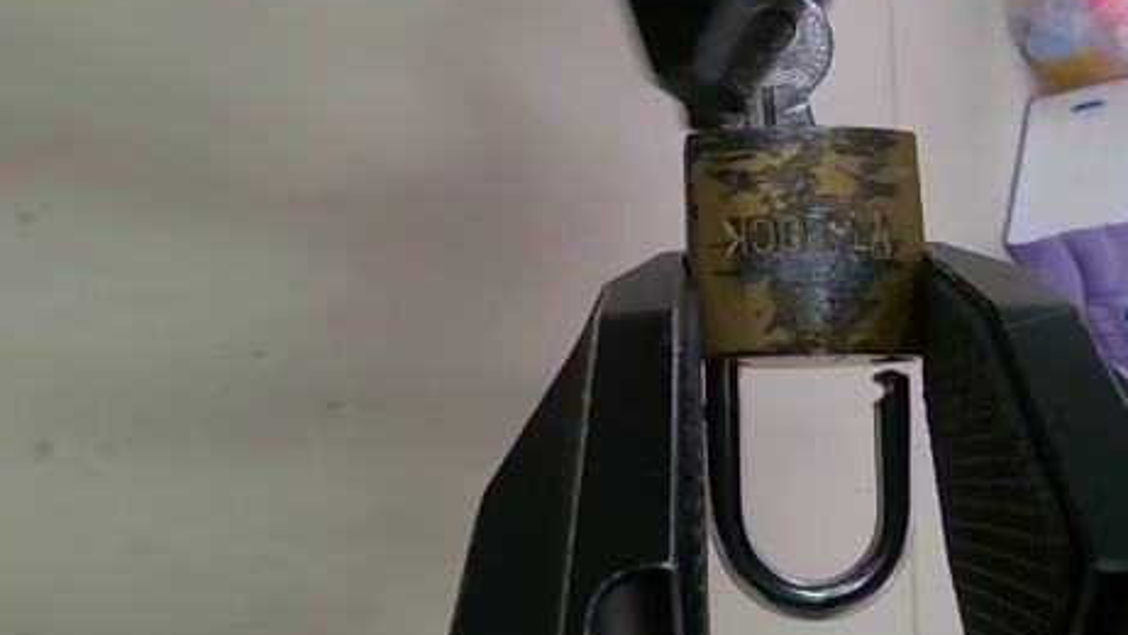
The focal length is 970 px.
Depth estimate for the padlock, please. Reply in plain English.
Measured from the camera, the padlock is 9.5cm away.
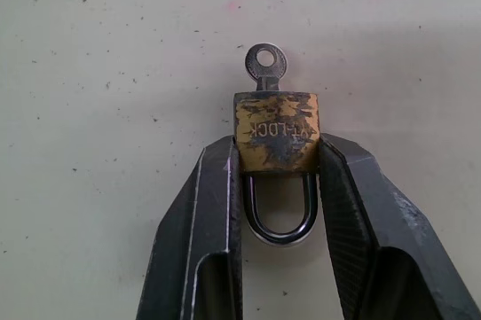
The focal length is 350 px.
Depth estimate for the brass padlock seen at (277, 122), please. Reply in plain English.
Measured from the camera, the brass padlock seen at (277, 122) is 9.5cm away.
